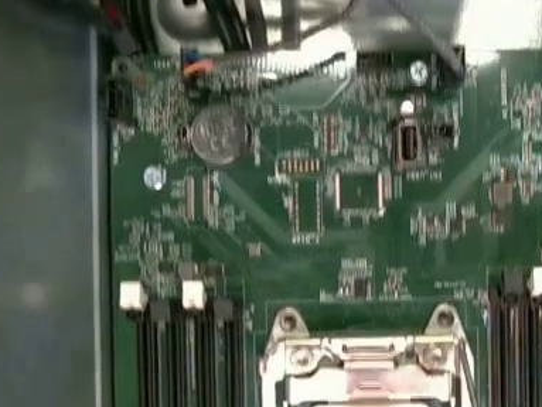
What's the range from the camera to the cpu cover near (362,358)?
Looks like 19.0 centimetres.
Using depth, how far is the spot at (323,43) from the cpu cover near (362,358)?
approx 11.5 centimetres
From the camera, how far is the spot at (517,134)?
The camera is 19.3 centimetres from the spot at (517,134).
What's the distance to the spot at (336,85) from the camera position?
Roughly 20.1 centimetres.
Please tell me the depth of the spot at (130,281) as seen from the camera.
20.6 centimetres or so.
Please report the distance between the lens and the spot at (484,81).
The depth is 19.5 centimetres.
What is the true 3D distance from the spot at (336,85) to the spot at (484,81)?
They're about 5.3 centimetres apart.
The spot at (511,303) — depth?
Around 18.1 centimetres.
